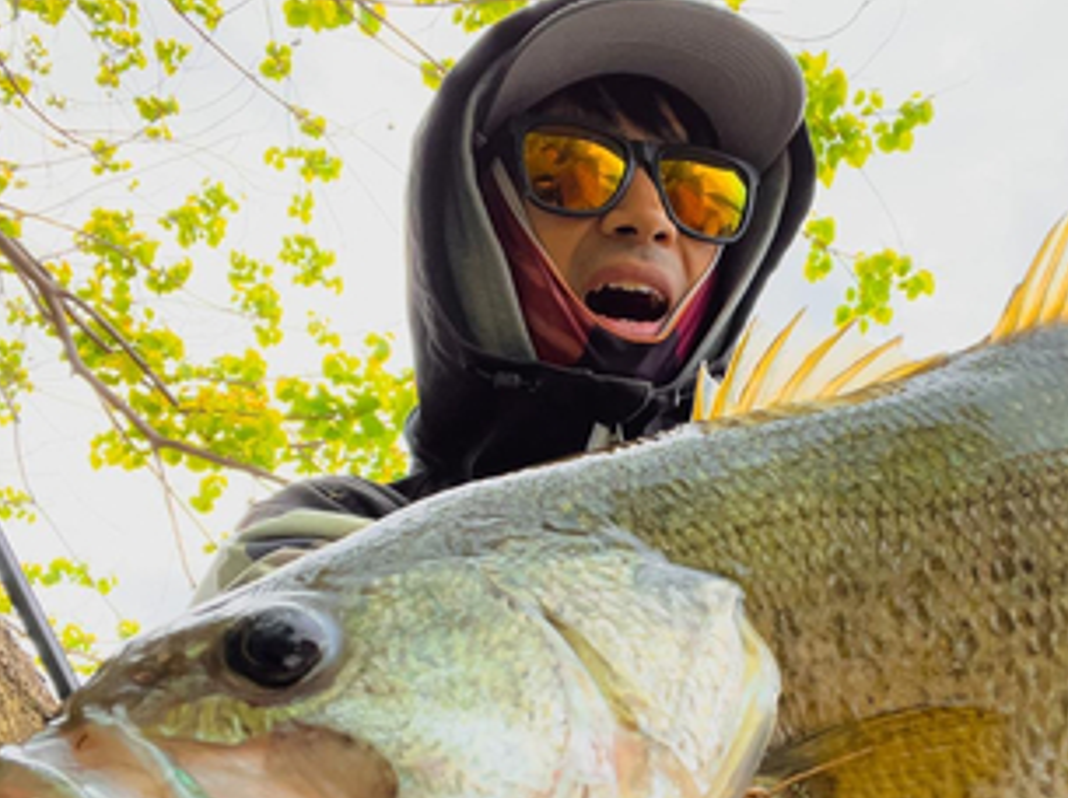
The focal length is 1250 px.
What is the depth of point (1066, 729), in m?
0.338
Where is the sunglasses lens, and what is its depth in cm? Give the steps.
Location: (572, 169)
Edge pixels: (523, 152), (618, 187)
Size in pixels = √((618 − 523)² + (187 − 152)²) = 101 px
Real size ≈ 5.5 cm
Depth = focal length × real size / size in pixels = 1250 × 5.5 / 101 = 68.1 cm
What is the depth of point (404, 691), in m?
0.273
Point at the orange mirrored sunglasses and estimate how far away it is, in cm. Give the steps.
Location: (611, 169)
Edge pixels: (509, 155), (751, 201)
Size in pixels = √((751 − 509)² + (201 − 155)²) = 246 px
Real size ≈ 13.4 cm
Depth = focal length × real size / size in pixels = 1250 × 13.4 / 246 = 68.1 cm
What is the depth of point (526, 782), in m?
0.271
